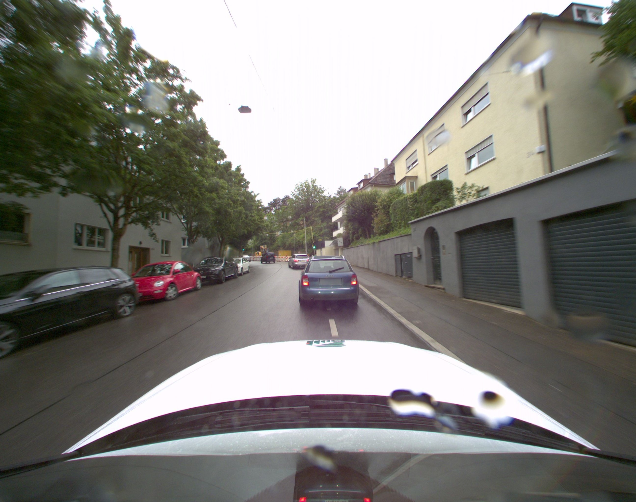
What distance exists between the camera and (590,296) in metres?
3.82

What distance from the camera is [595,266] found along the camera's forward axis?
3.74m

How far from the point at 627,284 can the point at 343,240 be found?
22.6 meters

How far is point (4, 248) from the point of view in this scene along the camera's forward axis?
9173mm

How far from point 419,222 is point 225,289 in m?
8.92

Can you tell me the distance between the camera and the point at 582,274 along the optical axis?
392 cm

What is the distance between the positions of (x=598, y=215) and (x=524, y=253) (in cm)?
135

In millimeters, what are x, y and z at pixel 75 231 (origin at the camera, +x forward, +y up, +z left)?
(11977, 891, 12447)

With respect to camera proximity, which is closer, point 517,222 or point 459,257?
point 517,222

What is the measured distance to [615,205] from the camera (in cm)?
349

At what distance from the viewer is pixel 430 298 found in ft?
23.3

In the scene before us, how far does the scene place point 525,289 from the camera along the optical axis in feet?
16.0

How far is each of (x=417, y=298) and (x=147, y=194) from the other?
536 inches

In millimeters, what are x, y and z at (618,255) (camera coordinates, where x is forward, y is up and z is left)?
(3422, -86, -4263)

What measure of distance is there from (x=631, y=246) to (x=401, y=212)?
10.7 meters

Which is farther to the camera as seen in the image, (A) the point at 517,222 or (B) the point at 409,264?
(B) the point at 409,264

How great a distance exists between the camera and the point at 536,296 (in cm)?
463

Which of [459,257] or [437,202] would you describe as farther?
[437,202]

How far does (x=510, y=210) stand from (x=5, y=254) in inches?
665

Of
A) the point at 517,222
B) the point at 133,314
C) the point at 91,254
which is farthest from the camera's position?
the point at 91,254

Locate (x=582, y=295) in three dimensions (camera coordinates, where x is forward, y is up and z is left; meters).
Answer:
(3.94, -0.75, -4.31)

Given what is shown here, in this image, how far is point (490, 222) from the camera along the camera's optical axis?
611 centimetres

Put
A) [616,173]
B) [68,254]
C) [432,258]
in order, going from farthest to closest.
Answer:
[68,254] → [432,258] → [616,173]
